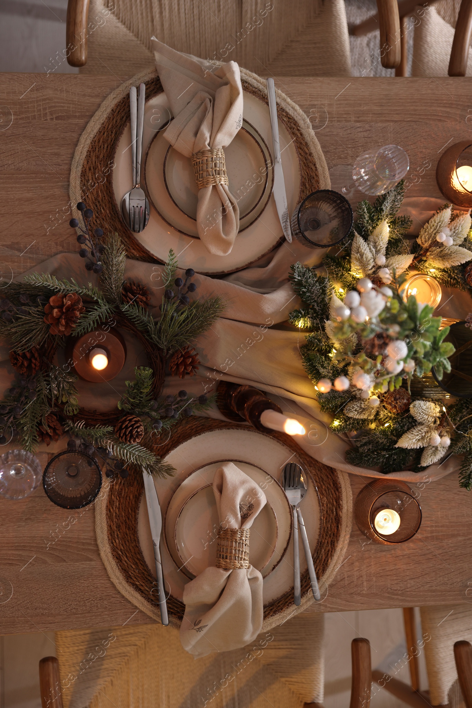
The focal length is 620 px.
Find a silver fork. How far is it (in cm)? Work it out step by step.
Position in the image: (137, 194)
Edge pixels: (135, 232), (141, 83)
Size in the image = √((141 - 135)² + (232 - 83)²) = 149 px
True size ≈ 21.4 cm
Distance from the camera = focal length × true size / size in the image = 620 × 21.4 / 149 = 89.0 cm
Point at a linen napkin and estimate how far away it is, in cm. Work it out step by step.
Position in the image: (203, 130)
Edge pixels: (190, 56), (224, 253)
Size in the image = √((224 - 190)² + (253 - 56)²) = 200 px
True size ≈ 28.4 cm
Distance from the camera = focal length × true size / size in the image = 620 × 28.4 / 200 = 88.0 cm
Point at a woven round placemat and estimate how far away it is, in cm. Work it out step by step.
Position in the image: (114, 126)
Edge pixels: (71, 168), (313, 132)
Size in the image = √((313 - 71)² + (168 - 132)²) = 245 px
True size ≈ 35.5 cm
Distance from the camera = focal length × true size / size in the image = 620 × 35.5 / 245 = 89.8 cm
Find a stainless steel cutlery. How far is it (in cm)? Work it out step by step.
Position in the image: (277, 165)
Edge pixels: (269, 78), (288, 241)
Size in the image = √((288 - 269)² + (241 - 78)²) = 164 px
True size ≈ 24.3 cm
Distance from the camera = focal length × true size / size in the image = 620 × 24.3 / 164 = 91.9 cm
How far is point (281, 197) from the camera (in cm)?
92.3
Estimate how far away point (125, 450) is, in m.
0.85
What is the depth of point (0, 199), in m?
0.90
